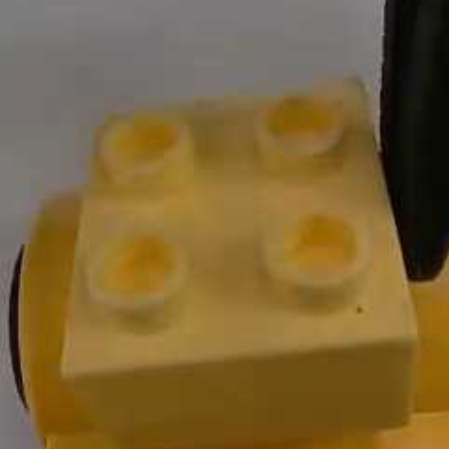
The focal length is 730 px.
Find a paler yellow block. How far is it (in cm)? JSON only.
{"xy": [239, 256], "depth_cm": 7.0}
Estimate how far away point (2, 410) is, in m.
0.110
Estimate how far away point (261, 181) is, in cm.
7.5
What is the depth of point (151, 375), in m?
0.066
